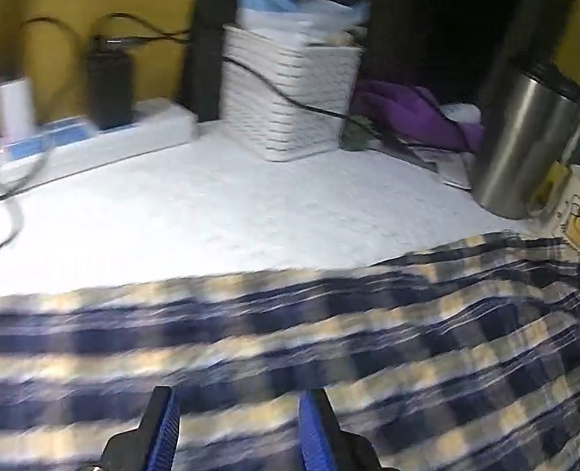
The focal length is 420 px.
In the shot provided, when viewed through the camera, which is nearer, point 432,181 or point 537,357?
point 537,357

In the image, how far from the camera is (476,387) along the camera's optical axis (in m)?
0.199

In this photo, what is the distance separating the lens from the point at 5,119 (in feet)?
0.913

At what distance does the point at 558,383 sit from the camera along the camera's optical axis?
200mm

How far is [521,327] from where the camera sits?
22.7 centimetres

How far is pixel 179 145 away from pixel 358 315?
238 millimetres

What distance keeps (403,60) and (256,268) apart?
41.2 cm

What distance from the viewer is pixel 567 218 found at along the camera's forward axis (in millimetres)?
343

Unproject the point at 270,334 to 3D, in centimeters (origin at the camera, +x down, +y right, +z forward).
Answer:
(5.0, -1.0, 20.8)

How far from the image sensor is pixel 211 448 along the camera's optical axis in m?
0.150

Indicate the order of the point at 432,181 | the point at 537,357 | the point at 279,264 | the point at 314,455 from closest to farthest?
the point at 314,455 < the point at 537,357 < the point at 279,264 < the point at 432,181

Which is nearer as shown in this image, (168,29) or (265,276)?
(265,276)

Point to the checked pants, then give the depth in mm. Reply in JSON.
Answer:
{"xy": [310, 349], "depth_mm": 203}

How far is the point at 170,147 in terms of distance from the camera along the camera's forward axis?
1.196ft

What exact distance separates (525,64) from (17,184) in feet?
1.452

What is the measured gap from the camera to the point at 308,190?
13.67 inches

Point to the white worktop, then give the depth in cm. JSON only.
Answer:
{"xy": [176, 214], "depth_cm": 29.0}

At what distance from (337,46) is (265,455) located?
0.315 m

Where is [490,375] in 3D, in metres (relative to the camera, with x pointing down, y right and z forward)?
(0.074, 0.116, 0.206)
